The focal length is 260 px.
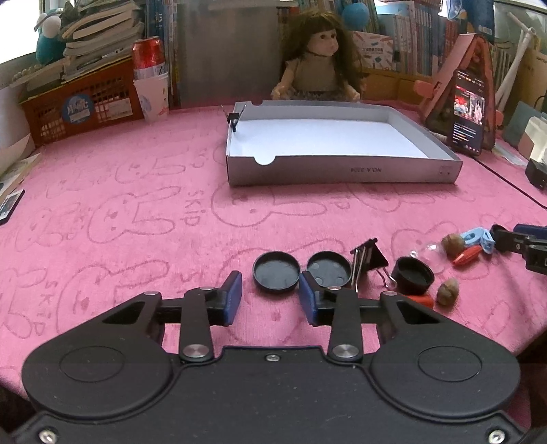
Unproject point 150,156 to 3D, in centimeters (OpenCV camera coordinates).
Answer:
(-17.7, -8.5, 33.3)

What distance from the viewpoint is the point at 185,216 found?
0.232 m

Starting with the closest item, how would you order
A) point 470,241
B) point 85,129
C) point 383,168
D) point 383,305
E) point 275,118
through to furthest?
point 383,305 → point 470,241 → point 383,168 → point 275,118 → point 85,129

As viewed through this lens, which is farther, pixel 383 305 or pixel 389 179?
pixel 389 179

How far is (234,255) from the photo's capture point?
0.642 ft

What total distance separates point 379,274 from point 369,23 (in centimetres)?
65.6

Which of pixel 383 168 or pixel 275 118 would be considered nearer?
pixel 383 168

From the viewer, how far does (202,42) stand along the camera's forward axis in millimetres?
460

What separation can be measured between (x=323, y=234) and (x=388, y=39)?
592mm

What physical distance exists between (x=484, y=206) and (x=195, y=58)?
609mm

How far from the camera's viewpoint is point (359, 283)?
0.174 metres

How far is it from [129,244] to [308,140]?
27.7 centimetres

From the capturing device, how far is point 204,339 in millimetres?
65

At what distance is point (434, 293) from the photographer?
16.3 cm

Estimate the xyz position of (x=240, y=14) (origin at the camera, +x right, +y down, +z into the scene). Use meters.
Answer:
(-0.073, -0.450, 0.437)

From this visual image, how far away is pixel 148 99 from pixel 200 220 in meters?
0.370

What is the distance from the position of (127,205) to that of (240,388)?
25.4 cm

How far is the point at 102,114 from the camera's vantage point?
477mm

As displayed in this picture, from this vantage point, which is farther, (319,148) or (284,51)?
(284,51)

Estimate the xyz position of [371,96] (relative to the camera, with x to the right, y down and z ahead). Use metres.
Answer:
(0.252, -0.304, 0.569)

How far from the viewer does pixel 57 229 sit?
21.5 centimetres

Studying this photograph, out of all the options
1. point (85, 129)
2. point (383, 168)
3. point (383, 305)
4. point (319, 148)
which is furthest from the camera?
point (85, 129)

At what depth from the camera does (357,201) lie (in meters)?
0.249
